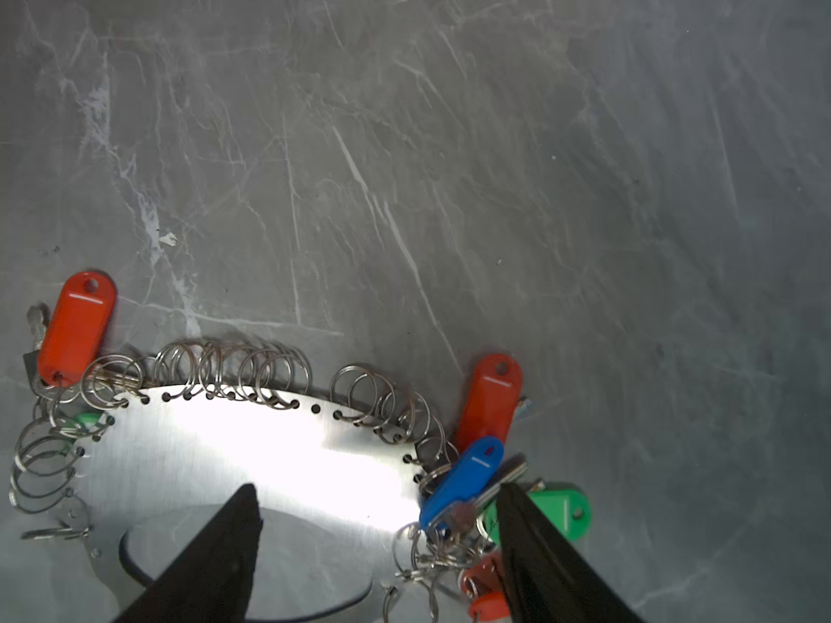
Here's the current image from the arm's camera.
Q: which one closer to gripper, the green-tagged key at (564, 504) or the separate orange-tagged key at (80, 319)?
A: the green-tagged key
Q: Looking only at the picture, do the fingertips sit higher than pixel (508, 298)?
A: no
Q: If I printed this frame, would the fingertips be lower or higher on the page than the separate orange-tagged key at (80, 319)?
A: lower
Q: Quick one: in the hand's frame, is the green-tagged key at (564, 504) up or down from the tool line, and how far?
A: 0.059 m down
